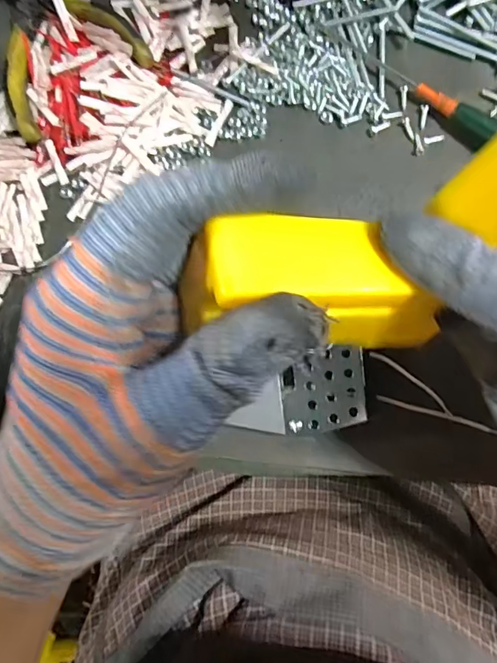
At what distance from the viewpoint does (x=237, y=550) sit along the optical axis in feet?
1.105

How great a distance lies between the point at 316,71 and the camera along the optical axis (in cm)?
28.6

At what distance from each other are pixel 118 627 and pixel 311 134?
1.164 feet

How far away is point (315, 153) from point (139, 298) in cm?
20.0

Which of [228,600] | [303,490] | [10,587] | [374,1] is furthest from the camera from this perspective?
[303,490]

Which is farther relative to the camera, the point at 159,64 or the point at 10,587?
the point at 159,64

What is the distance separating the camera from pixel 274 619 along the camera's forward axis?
307 mm

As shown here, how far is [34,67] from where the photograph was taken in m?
0.307

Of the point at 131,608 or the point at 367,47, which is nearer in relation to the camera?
the point at 367,47

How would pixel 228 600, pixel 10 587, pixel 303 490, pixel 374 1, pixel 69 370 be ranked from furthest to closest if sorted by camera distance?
pixel 303 490
pixel 228 600
pixel 374 1
pixel 10 587
pixel 69 370

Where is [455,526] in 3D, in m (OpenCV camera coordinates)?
(0.165, 0.152, 0.401)

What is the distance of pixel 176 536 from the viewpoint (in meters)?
0.398

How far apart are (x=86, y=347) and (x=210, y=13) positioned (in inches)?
10.59

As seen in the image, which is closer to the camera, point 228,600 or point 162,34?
point 162,34

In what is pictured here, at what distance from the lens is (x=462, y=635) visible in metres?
0.319

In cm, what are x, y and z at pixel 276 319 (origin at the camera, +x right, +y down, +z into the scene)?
(0.7, -0.3, 12.0)

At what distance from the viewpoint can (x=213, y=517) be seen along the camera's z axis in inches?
15.88

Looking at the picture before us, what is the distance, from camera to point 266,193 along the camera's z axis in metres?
0.126

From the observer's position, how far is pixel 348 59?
0.933ft

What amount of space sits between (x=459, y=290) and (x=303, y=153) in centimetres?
18.8

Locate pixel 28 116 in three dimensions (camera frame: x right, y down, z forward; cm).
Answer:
(-14.0, -13.8, 30.4)

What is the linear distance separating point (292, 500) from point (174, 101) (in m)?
0.308

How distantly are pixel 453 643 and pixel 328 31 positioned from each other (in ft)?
1.261
